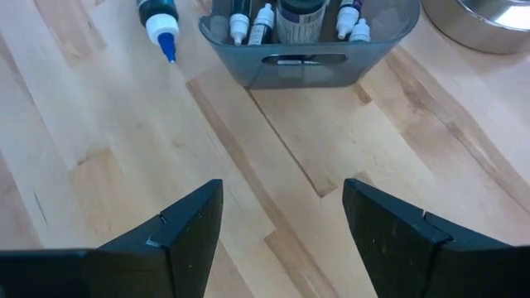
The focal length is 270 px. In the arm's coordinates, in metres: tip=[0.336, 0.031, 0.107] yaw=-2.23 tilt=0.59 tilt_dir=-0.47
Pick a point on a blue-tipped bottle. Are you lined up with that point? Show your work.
Blue-tipped bottle: pixel (159, 23)
Where the gripper would land: (294, 201)
Gap right in the picture ≈ -0.112 m
Gap up in the picture ≈ 0.151 m
Picture right, in the arm's axes = (cos(yaw), sin(yaw)) = (cos(-2.23), sin(-2.23)) = (-0.612, -0.790)
Picture up, in the arm's axes = (-sin(yaw), cos(yaw)) = (0.790, -0.612)
Move = gap right · picture right + gap up · picture up = -0.112 · (-0.612, -0.790) + 0.151 · (0.790, -0.612) = (0.188, -0.004) m
New position = tip + move = (0.336, 0.031) + (0.188, -0.004) = (0.524, 0.027) m
Length of the move = √(0.188² + (-0.004)²) = 0.188 m
Lined up (within 0.02 m)? 0.188 ≥ 0.02, so no
